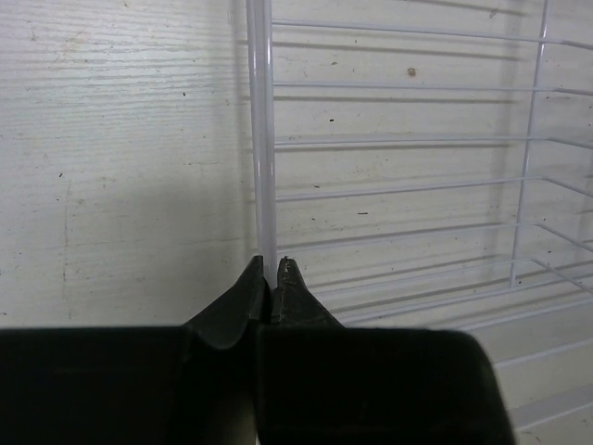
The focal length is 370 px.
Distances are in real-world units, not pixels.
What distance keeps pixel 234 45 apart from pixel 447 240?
7.87 inches

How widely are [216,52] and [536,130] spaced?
0.802 ft

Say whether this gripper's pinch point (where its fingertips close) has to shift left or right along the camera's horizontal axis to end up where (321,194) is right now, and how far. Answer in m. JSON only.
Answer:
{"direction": "right", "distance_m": 0.026}

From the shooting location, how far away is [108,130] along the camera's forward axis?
0.606ft

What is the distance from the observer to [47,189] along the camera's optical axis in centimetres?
18.2

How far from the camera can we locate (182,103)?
0.19 m

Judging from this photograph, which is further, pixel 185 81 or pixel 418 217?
pixel 418 217

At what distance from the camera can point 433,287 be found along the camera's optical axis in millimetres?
279

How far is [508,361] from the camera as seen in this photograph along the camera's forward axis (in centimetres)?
32.7

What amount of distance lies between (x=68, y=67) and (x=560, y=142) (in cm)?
34.2

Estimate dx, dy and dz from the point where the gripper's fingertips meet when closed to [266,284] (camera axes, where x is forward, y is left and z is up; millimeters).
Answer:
(-37, 2, -1)

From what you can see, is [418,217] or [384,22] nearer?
[384,22]

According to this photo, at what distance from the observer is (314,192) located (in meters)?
0.23

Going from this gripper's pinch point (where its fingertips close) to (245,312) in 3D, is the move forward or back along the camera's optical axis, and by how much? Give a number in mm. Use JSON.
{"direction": "back", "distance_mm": 61}

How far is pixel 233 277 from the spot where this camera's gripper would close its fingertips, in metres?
0.08

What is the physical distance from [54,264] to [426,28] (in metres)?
0.26

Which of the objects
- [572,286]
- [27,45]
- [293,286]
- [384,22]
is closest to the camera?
[293,286]

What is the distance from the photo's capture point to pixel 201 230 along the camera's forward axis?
212mm

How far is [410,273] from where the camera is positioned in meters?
0.27

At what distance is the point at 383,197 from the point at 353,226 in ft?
0.09

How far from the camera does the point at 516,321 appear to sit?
321 millimetres

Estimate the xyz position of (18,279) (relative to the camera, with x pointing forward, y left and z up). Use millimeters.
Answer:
(187, 141, -28)

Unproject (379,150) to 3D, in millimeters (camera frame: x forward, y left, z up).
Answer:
(237, -59, 49)

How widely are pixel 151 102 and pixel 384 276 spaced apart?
188 millimetres

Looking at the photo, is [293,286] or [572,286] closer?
[293,286]

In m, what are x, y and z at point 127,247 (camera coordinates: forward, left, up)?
(0.201, 0.090, -0.012)

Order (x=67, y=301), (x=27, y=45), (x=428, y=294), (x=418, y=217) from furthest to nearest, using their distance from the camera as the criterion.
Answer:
(x=428, y=294) → (x=418, y=217) → (x=67, y=301) → (x=27, y=45)
